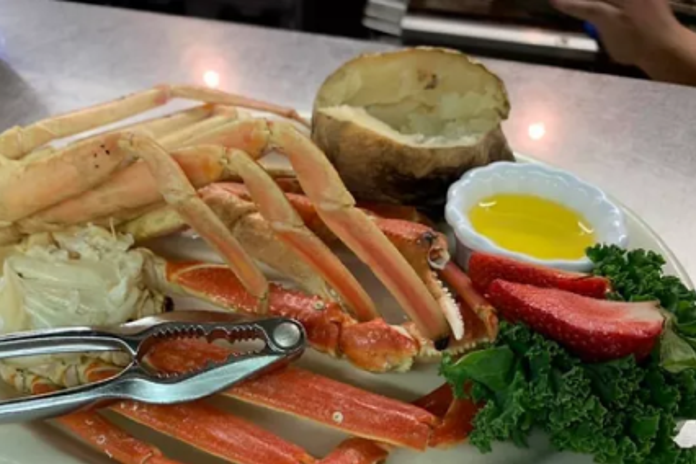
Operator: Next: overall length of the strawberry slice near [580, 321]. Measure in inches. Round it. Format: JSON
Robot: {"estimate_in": 2}
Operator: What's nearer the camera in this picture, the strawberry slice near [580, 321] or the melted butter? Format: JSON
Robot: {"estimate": "strawberry slice"}
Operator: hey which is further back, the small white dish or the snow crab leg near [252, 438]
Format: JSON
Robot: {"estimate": "small white dish"}
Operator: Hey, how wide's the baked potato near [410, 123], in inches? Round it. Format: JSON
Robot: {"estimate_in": 3}
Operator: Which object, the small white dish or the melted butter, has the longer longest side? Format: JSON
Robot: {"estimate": "small white dish"}
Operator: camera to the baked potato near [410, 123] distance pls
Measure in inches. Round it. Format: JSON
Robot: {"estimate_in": 23}
